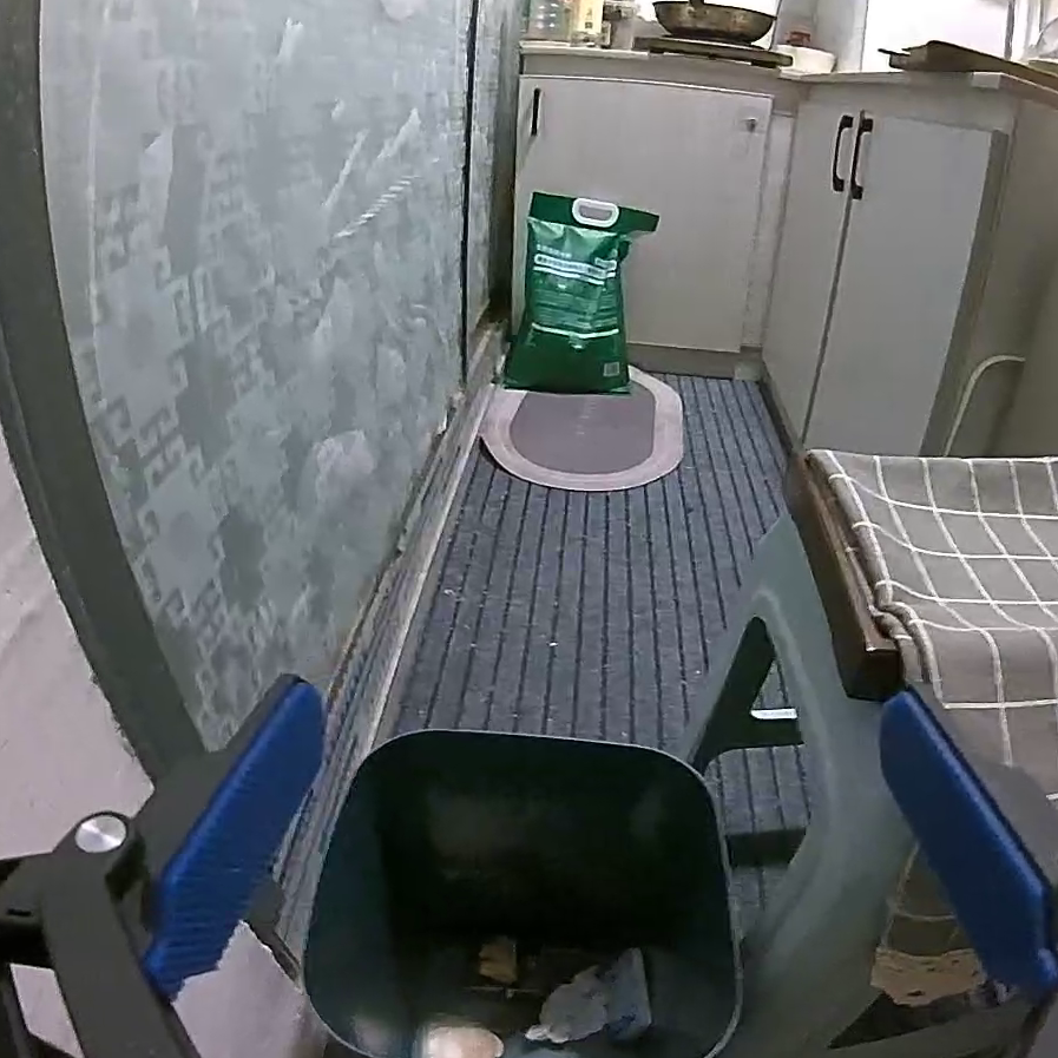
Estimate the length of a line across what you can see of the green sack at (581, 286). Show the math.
True size ~ 42.3 cm
Edge pixels: (566, 392), (595, 200)
Size in pixels = sqrt((595 - 566)**2 + (392 - 200)**2) = 194 px
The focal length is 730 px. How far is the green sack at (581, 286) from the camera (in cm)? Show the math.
Depth = focal length * true size / size in pixels = 730 * 42.3 / 194 = 159.2 cm
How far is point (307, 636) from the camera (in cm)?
57.6
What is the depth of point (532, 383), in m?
1.541
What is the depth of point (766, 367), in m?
1.619
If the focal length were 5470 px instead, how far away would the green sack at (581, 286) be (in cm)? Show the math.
Depth = focal length * true size / size in pixels = 5470 * 42.3 / 194 = 1192.7 cm
